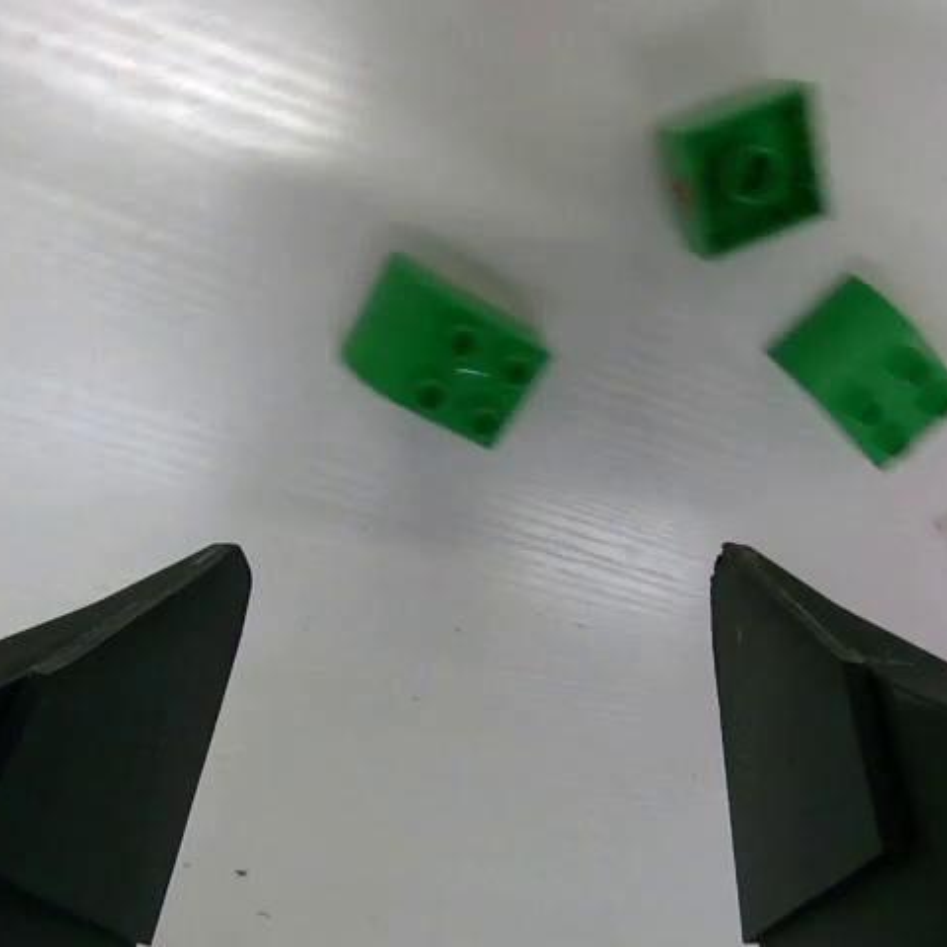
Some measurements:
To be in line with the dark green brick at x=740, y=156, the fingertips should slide 6.5 cm to the right.
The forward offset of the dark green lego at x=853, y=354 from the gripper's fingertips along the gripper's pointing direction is 8.0 cm.
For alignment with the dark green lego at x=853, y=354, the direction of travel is right.
